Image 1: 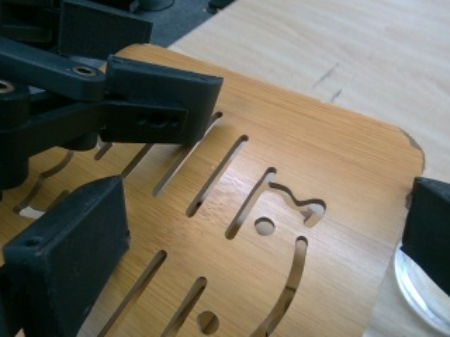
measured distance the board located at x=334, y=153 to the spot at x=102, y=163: 74 mm
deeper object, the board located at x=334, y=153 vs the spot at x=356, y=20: the spot at x=356, y=20
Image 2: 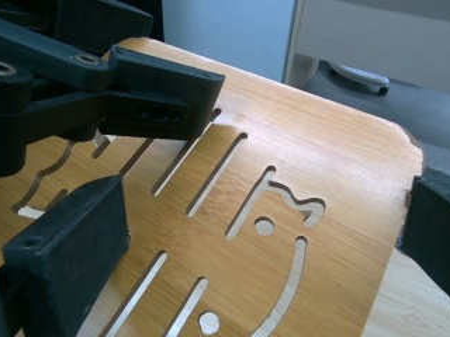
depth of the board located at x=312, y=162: 90 mm
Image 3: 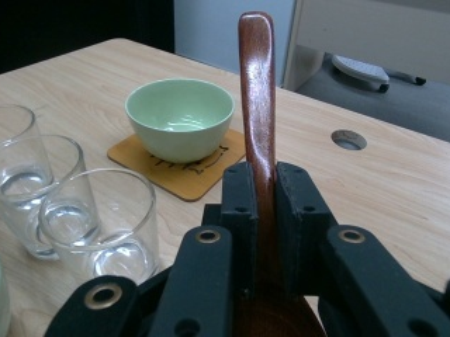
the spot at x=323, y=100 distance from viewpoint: 1748 mm
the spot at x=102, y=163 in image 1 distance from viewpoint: 101 mm
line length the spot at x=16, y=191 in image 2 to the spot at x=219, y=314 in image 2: 77 mm
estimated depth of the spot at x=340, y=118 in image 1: 96 mm
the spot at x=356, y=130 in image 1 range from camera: 93 mm
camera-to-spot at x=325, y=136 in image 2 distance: 93 mm
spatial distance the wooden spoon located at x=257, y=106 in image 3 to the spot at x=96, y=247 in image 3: 133 mm
